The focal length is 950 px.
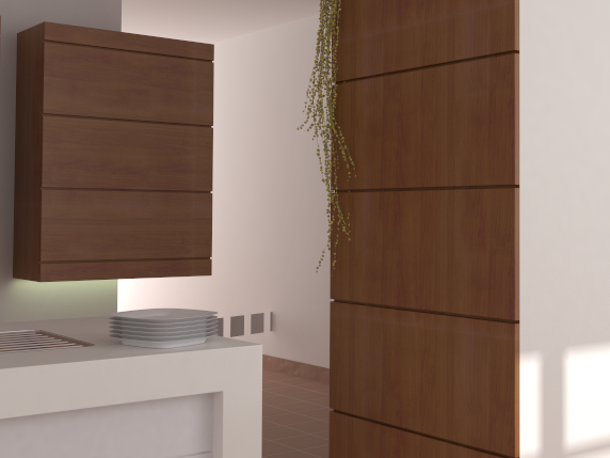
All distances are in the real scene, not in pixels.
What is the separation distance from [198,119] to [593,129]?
2397mm

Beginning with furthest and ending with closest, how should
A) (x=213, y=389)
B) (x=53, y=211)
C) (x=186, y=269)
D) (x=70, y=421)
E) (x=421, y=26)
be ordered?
(x=186, y=269) > (x=53, y=211) > (x=421, y=26) > (x=213, y=389) > (x=70, y=421)

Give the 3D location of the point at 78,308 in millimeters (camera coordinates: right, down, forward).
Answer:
(-1153, 399, 4897)

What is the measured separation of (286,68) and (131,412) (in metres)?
4.87

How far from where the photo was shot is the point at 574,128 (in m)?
2.93

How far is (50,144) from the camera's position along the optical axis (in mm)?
4412

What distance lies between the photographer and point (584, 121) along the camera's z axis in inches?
117

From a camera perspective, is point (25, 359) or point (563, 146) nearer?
point (25, 359)

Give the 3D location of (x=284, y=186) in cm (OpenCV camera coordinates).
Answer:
(-15, -31, 677)

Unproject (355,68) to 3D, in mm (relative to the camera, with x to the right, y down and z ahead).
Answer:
(182, -576, 3376)

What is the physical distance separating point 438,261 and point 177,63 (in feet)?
7.42

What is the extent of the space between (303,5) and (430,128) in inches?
132

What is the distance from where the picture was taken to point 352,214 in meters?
3.39

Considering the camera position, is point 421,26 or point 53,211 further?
point 53,211

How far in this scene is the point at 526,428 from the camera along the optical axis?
2.81 metres

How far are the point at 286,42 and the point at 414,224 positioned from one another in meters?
3.89

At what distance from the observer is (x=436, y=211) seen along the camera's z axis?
9.97ft

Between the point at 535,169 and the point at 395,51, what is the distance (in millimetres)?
689

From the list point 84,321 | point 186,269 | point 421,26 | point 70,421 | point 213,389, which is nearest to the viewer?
point 70,421

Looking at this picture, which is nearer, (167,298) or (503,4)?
(503,4)

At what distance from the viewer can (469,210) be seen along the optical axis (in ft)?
9.59

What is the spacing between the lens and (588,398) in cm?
298

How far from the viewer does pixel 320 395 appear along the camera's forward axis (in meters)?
5.91
